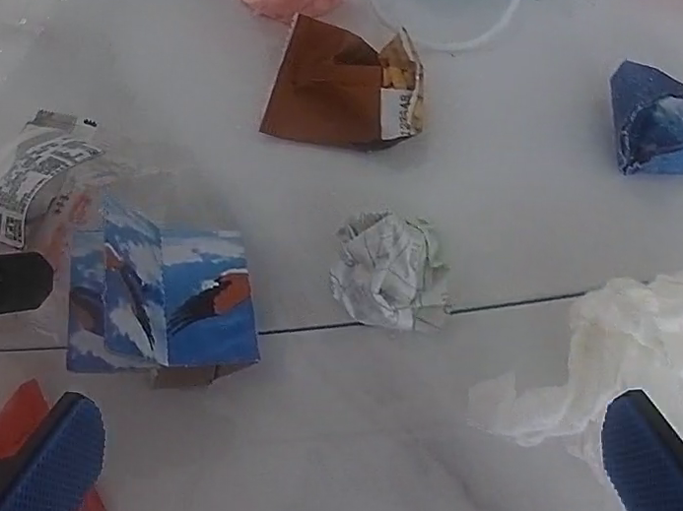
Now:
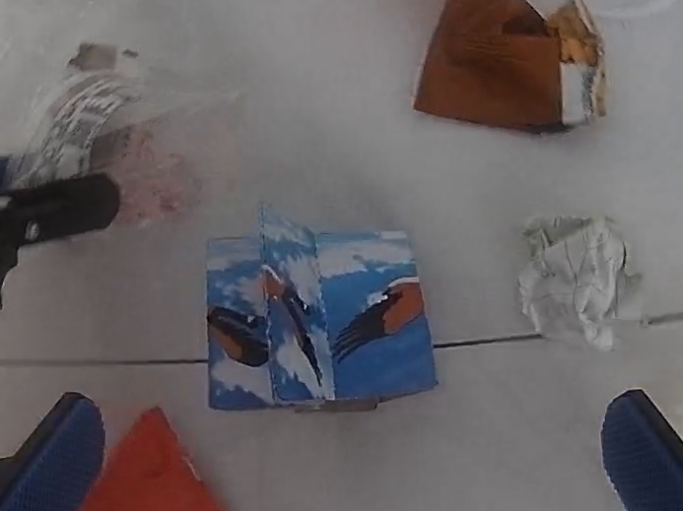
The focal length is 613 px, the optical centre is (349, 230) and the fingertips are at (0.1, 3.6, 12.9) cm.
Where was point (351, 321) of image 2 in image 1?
[185, 302]
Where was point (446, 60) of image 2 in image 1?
[290, 89]
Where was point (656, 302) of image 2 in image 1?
[464, 293]
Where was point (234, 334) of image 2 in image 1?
[89, 308]
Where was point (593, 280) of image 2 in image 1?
[389, 265]
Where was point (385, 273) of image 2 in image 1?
[219, 264]
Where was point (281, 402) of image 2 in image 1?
[118, 361]
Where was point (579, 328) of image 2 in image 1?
[377, 309]
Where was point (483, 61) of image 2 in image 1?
[318, 88]
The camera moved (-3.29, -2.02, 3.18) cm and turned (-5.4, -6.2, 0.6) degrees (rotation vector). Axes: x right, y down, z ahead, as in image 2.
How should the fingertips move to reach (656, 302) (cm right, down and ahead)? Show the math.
Same point in image 1: (464, 293)
Lens distortion: too large to triangulate
Estimated depth ≈ 17.2 cm
Right of the camera ≈ 9.5 cm
Down from the camera ≈ 2.3 cm
From the fingertips = (right, down, depth) - fingertips = (9.5, 2.3, 17.2) - (0.1, 3.6, 12.9) = (9.4, -1.3, 4.3) cm
Between the fingers? no
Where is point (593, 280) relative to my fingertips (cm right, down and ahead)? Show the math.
Same point in image 1: (389, 265)
Lens distortion: too large to triangulate
Estimated depth ≈ 15.6 cm
Right of the camera ≈ 6.6 cm
Down from the camera ≈ 1.4 cm
From the fingertips = (right, down, depth) - fingertips = (6.6, 1.4, 15.6) - (0.1, 3.6, 12.9) = (6.5, -2.2, 2.7) cm
Between the fingers? no
